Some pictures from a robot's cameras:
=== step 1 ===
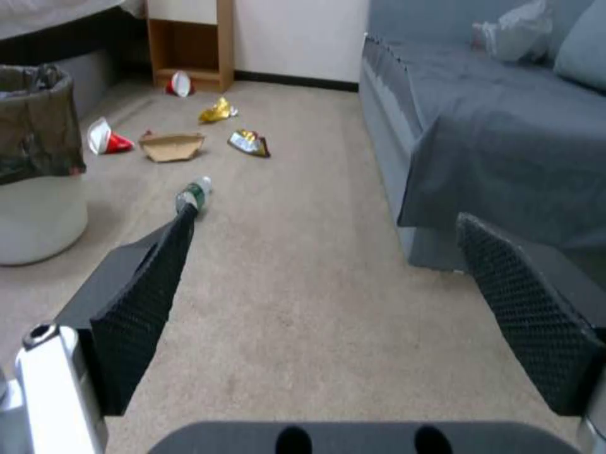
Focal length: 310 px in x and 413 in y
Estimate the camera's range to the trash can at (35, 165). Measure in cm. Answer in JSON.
{"estimate_cm": 54.5}

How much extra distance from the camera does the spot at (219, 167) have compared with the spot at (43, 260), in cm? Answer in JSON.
{"estimate_cm": 37.7}

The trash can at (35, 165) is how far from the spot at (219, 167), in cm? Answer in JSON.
{"estimate_cm": 50.9}

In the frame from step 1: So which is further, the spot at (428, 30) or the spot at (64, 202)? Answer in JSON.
{"estimate": "spot at (428, 30)"}

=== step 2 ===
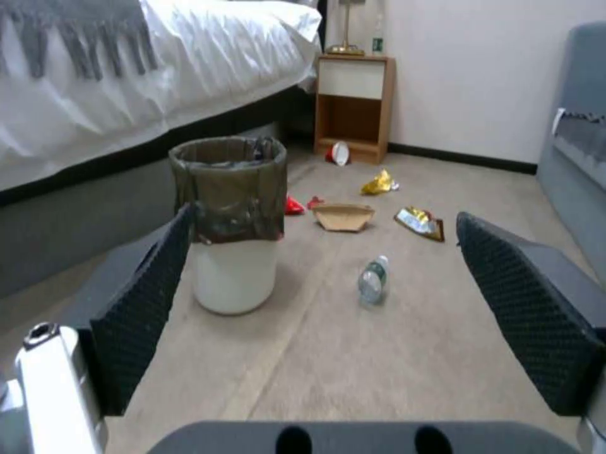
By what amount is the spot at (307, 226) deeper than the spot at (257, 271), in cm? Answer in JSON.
{"estimate_cm": 38.2}

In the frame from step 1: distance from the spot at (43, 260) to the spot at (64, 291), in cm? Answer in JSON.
{"estimate_cm": 10.6}

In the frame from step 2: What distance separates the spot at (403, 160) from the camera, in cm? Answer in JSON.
{"estimate_cm": 173.4}

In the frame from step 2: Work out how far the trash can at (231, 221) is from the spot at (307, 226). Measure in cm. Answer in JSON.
{"estimate_cm": 48.0}

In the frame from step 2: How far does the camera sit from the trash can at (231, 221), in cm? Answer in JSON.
{"estimate_cm": 57.7}

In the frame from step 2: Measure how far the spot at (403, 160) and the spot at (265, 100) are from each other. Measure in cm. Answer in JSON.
{"estimate_cm": 85.4}

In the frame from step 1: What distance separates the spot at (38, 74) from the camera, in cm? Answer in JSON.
{"estimate_cm": 66.4}

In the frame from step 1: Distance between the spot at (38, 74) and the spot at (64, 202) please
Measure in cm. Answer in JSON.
{"estimate_cm": 23.0}

